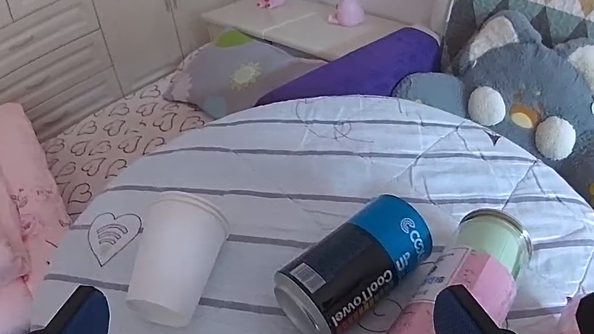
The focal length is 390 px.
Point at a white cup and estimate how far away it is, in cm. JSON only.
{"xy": [186, 228], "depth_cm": 30.3}
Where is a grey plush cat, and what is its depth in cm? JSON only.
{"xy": [545, 99], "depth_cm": 68.9}
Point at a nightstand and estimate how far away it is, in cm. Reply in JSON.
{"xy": [296, 27], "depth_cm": 143.3}
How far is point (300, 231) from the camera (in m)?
0.360
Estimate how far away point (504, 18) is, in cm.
77.7
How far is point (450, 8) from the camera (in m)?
0.940
